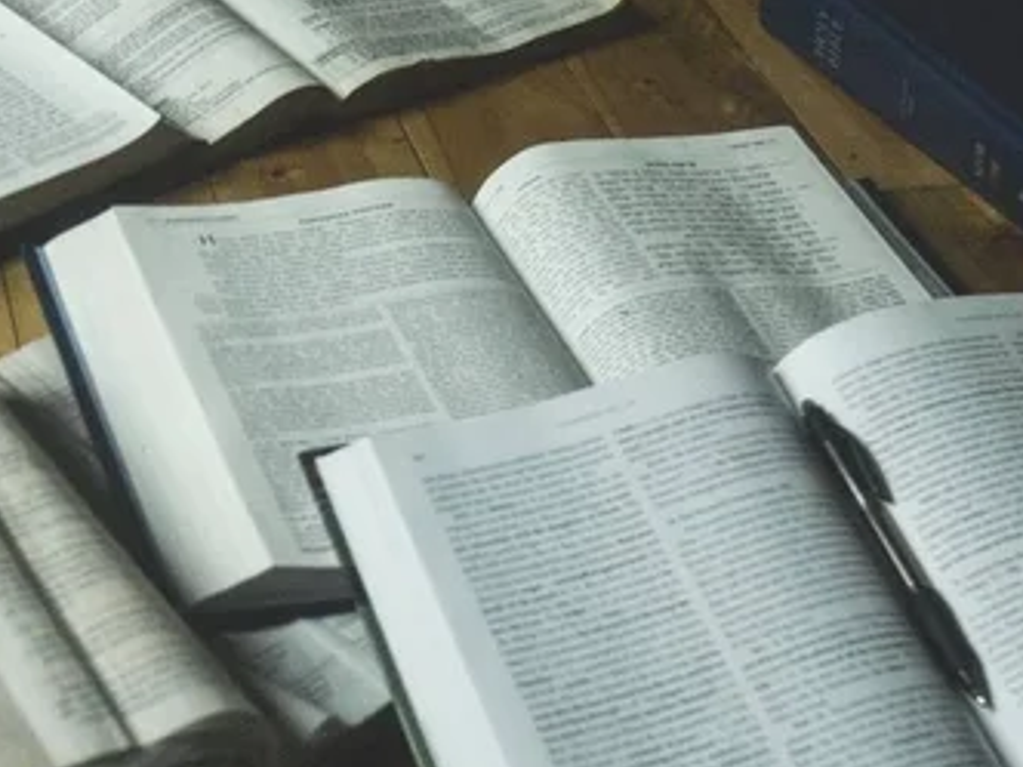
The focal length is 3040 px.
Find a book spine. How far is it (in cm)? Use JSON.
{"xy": [913, 93], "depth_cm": 134.0}
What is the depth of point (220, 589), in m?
1.04
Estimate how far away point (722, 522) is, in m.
1.03
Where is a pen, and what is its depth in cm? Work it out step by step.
Position in the image: (898, 552)
Edges: (811, 401), (987, 706)
Apparent size = √((987 - 811)² + (706 - 401)²) = 352 px
Actual size ≈ 12.1 cm
Distance = focal length × actual size / apparent size = 3040 × 12.1 / 352 = 104.5 cm
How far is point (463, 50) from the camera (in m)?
1.39
